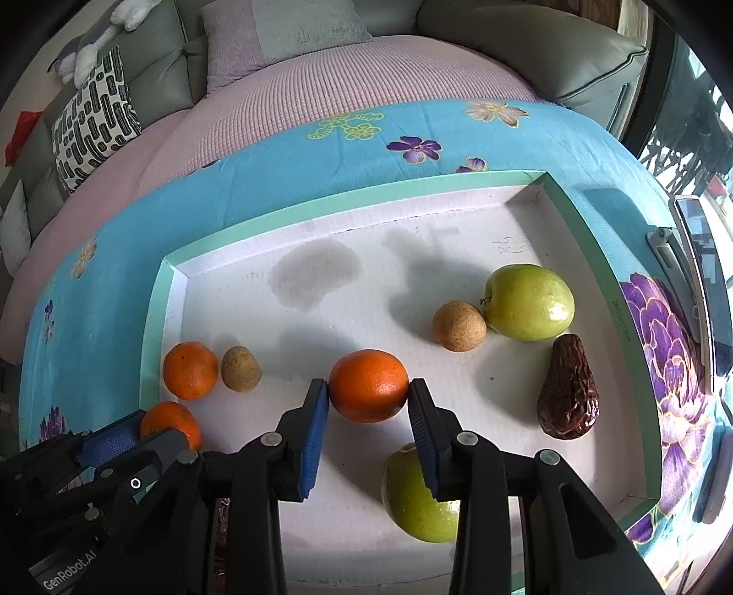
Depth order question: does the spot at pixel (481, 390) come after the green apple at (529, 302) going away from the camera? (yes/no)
Yes
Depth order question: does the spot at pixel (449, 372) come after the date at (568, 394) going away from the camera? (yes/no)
Yes
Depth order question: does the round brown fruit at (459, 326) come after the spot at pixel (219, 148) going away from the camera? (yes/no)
No
